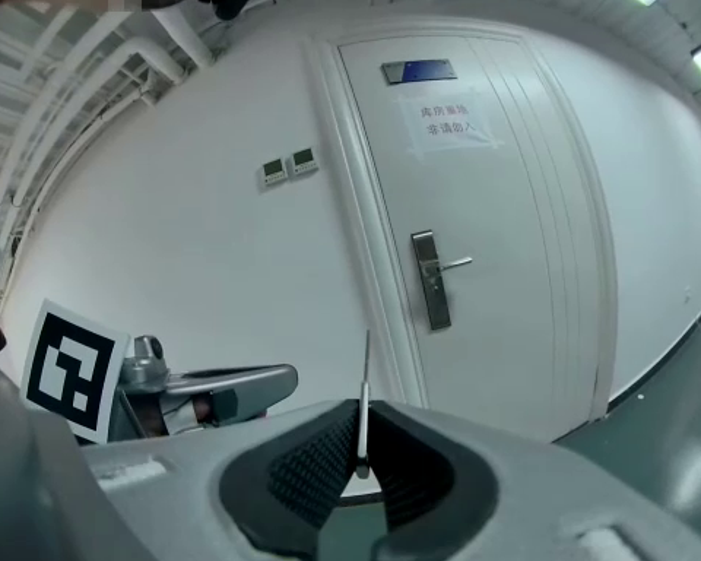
[request] Which is closer: point (484, 130), point (218, 168)?
[reply] Point (484, 130) is nearer the lens.
[request] the depth at point (519, 113) in centimeters?
[reply] It's roughly 59.5 centimeters from the lens.
[request] 40 centimeters — is point (546, 237) closer than that to the camera?
[reply] no
[request] How far does the camera sit from point (269, 97) in centimeters?
[reply] About 68.2 centimeters.
[request] what is distance of point (335, 158) to the camera
(in centimeters)
[reply] Maybe 67.5 centimeters.
